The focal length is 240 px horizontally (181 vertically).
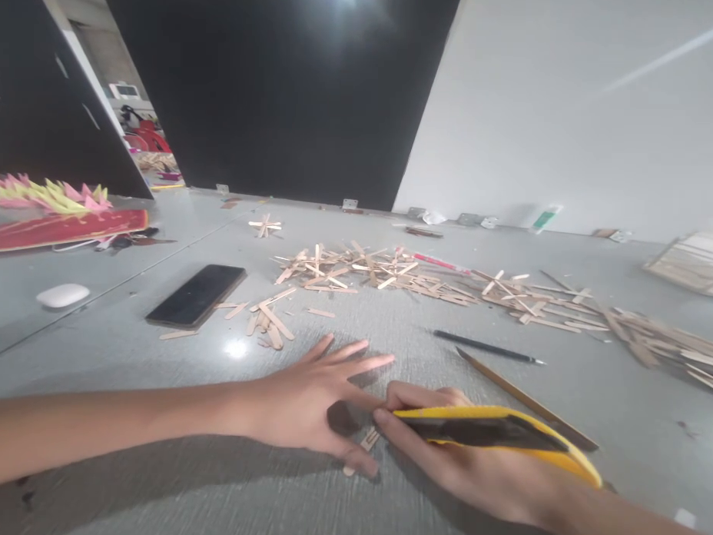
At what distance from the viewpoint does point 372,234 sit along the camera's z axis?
643 mm

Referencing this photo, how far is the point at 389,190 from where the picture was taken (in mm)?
765

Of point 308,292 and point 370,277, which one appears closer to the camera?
point 308,292

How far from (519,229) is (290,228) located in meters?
0.669

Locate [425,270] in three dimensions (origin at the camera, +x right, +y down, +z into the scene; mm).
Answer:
(136, 8, 513)

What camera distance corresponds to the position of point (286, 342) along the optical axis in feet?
1.017

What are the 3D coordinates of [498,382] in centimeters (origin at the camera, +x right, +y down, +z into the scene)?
(16.5, 18.1, 31.2)

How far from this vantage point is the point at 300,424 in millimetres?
196

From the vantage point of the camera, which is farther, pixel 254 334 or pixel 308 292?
pixel 308 292

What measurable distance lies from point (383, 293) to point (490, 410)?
27.7cm

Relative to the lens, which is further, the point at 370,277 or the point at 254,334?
the point at 370,277

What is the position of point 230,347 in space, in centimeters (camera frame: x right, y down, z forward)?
(-16.3, 13.7, 29.0)

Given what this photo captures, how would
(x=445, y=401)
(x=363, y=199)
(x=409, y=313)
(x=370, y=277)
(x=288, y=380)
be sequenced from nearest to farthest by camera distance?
(x=445, y=401), (x=288, y=380), (x=409, y=313), (x=370, y=277), (x=363, y=199)

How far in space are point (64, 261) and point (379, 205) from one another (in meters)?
0.793

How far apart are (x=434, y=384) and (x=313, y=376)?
0.495 ft

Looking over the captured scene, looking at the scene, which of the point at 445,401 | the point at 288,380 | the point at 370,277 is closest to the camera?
the point at 445,401

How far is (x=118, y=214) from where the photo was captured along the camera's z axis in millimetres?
595

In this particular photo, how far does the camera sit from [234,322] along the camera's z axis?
12.77 inches

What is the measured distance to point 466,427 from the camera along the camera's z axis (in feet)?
0.547

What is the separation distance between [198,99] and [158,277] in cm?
80.2

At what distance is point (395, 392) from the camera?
22.0cm

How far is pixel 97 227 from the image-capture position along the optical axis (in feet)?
1.796

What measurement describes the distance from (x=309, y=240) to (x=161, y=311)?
0.358 meters
